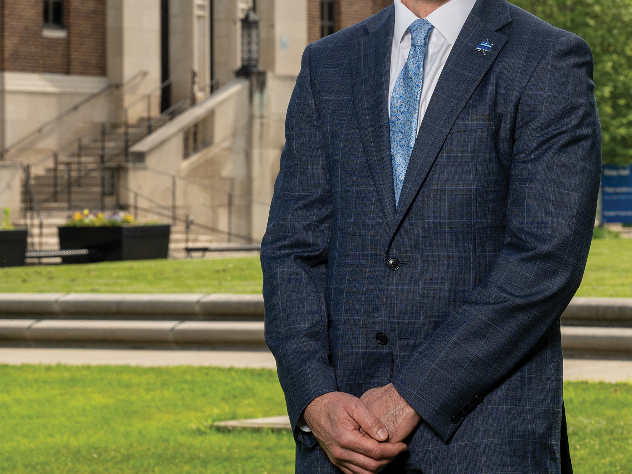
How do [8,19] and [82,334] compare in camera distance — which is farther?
[8,19]

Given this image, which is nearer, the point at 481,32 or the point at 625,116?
the point at 481,32

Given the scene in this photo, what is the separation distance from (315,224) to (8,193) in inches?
1221

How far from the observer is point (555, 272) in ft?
11.1

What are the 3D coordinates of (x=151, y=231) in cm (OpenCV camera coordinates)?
(-257, -9, 2689)

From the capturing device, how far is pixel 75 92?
38738mm

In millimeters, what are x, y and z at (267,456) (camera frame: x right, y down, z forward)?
(-260, 1196, 9382)

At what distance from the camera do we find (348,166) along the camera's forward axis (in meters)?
3.61

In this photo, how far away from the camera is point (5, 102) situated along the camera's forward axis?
3721cm

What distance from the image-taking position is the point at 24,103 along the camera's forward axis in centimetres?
3759

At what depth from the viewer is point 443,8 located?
143 inches

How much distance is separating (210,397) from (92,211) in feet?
80.3

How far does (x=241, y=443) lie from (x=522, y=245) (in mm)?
6581

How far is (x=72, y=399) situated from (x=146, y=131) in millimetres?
27498

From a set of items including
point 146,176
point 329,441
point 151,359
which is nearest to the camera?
point 329,441

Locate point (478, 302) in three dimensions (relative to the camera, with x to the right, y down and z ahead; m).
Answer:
(0.32, 0.13, 3.35)

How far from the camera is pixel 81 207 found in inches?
1434

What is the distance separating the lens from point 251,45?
39.2 meters

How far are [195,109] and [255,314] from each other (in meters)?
22.6

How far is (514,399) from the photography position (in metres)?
3.41

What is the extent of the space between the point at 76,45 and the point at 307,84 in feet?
117

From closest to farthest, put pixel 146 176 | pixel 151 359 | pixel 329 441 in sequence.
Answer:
pixel 329 441
pixel 151 359
pixel 146 176

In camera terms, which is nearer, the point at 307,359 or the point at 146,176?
the point at 307,359
